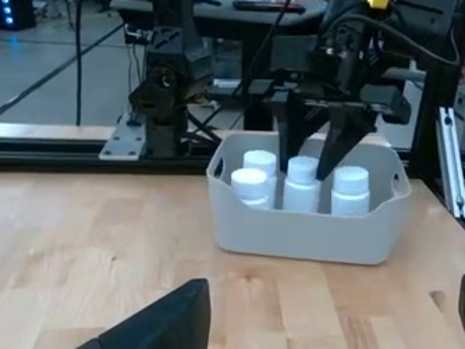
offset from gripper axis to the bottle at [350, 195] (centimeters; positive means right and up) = (4.8, -8.4)
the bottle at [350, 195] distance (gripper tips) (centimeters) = 35.1
